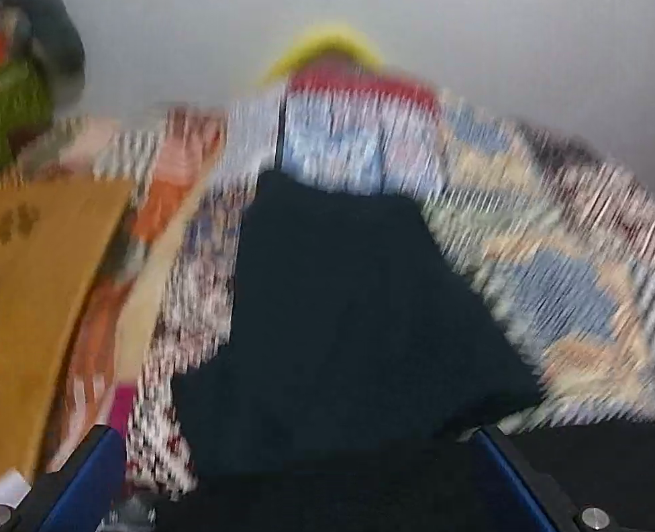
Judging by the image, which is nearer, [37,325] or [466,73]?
[37,325]

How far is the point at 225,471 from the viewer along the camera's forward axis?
23.5 cm

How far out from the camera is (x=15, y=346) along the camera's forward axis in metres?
0.313

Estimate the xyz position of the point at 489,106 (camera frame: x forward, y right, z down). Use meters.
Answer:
(1.391, 0.611, -0.610)

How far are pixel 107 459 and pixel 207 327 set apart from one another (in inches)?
9.93

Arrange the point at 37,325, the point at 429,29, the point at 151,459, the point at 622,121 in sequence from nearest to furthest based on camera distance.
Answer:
the point at 151,459 → the point at 37,325 → the point at 429,29 → the point at 622,121

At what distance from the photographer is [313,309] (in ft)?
1.079

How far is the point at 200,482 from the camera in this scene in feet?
0.730

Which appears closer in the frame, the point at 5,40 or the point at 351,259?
the point at 351,259

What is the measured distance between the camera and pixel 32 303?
1.163ft

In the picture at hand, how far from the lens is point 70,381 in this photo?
337mm

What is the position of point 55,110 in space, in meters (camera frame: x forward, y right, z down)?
(1.214, -0.984, -0.615)

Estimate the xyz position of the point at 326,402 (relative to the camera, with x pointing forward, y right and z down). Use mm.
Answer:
(267, 0, 91)

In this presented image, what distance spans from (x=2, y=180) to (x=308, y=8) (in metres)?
1.000

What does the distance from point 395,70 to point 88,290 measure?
48.84 inches

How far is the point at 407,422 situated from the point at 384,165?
0.355 m

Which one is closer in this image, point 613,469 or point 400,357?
point 613,469

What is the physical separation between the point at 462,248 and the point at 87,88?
138.7 cm

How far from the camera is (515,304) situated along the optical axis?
33.5 centimetres

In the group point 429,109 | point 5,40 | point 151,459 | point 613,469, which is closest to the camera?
point 613,469

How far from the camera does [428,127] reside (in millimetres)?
552

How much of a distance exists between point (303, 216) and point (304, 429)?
21.6 cm

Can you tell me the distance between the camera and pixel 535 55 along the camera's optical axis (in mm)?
1237
